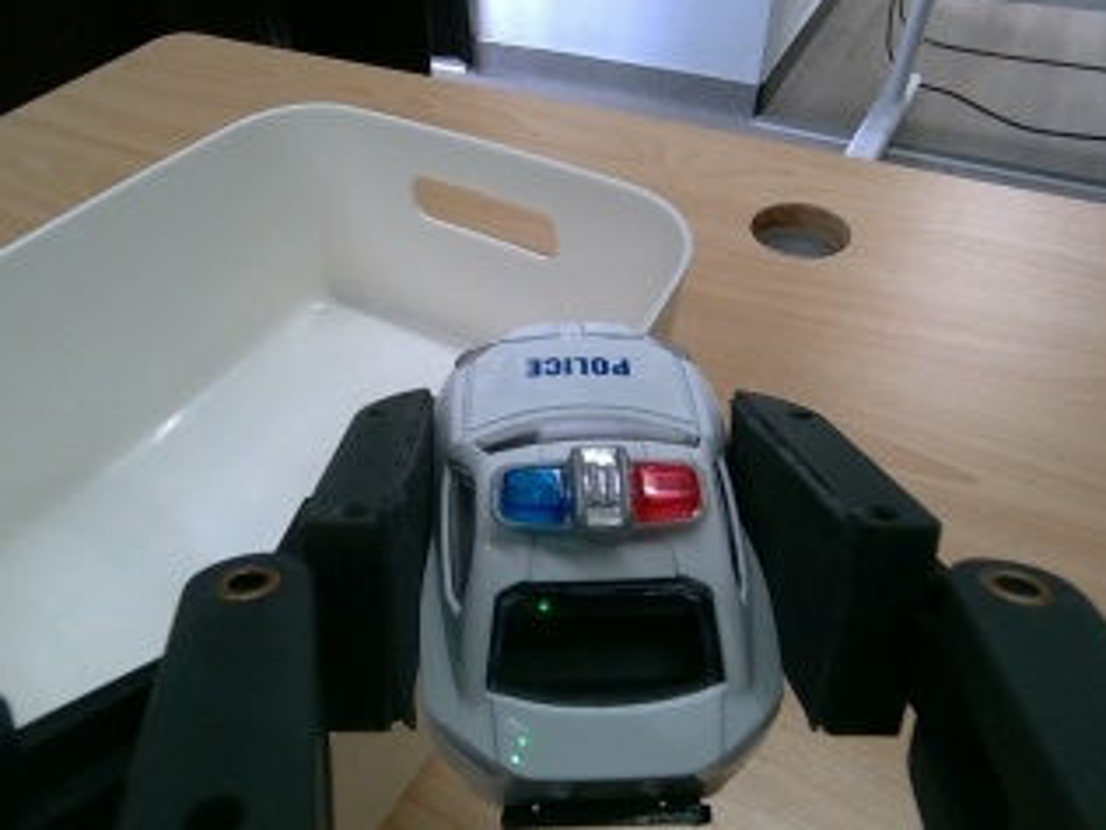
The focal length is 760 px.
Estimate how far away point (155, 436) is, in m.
0.315
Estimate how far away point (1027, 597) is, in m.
0.067
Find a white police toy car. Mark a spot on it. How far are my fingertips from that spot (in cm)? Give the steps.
Where the fingertips would meet: pixel (576, 467), depth ~ 11.2 cm
White police toy car: pixel (596, 628), depth ~ 8.3 cm
Forward = object depth - fingertip depth = 8.3 - 11.2 = -2.9 cm
Right of the fingertips ~ 0.0 cm
Down from the fingertips ~ 1.5 cm
Distance = sqrt(forward**2 + right**2 + down**2) = sqrt((-2.9)**2 + 0.0**2 + 1.5**2) = 3.3 cm
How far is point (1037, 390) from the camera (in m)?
0.306
